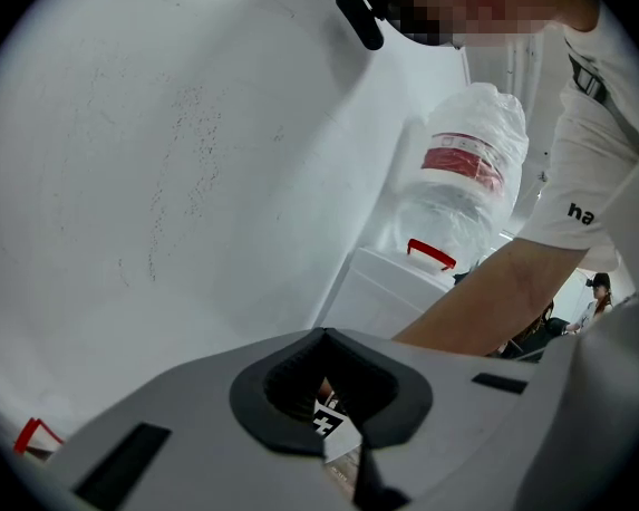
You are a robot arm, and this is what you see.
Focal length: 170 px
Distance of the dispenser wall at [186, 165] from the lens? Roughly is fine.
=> 12 centimetres.
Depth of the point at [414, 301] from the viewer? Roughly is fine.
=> 26 centimetres.
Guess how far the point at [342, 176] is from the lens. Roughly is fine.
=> 25 centimetres.
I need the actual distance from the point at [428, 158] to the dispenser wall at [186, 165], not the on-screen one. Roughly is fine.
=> 41 centimetres.
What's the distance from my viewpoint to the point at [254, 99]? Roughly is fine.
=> 13 centimetres.
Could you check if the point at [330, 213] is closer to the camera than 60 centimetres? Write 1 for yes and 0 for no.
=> 1
